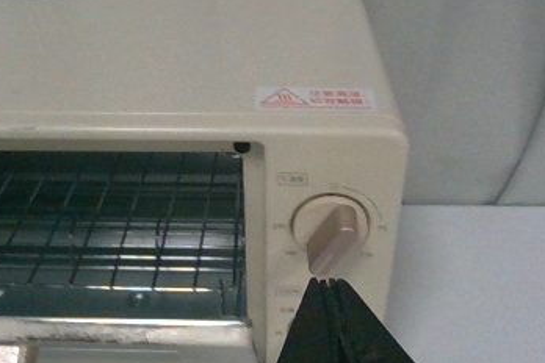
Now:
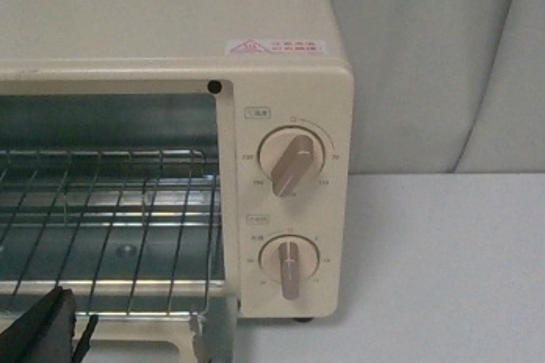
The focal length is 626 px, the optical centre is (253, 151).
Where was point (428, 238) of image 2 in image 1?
[470, 285]
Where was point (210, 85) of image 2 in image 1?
[237, 145]
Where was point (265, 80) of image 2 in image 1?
[303, 143]
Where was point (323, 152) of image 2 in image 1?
[368, 223]
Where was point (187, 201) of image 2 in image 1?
[201, 245]
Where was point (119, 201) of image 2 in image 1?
[124, 241]
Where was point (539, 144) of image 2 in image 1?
out of view
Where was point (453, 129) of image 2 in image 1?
[499, 159]
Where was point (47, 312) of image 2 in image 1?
on the gripper
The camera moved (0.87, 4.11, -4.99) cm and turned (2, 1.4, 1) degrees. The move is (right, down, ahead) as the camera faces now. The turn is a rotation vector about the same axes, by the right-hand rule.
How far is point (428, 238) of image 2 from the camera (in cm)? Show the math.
Same point in image 1: (470, 285)
Lens distortion: small
Without the rotation = (470, 285) rotated by (-2, -1.4, -1) degrees = (457, 303)
Shift in y = 303 - 238 = 65 px
Pixels from centre = 303 - 151 = 152 px
Depth = (focal length * move down - pixels from centre * move ahead) / shift = (626 * 4.11 - 152 * (-4.99)) / 65 = (2572.86 - (-758.48)) / 65 = 3331.34 / 65 = 51.3 cm
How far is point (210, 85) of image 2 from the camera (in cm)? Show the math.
Same point in image 1: (237, 145)
Lens distortion: small
Without the rotation = (237, 145) rotated by (-2, -1.4, -1) degrees = (222, 167)
Shift in y = 167 - 85 = 82 px
Pixels from centre = 167 - 151 = 16 px
Depth = (focal length * move down - pixels from centre * move ahead) / shift = (626 * 4.11 - 16 * (-4.99)) / 82 = (2572.86 - (-79.84)) / 82 = 2652.7 / 82 = 32.3 cm
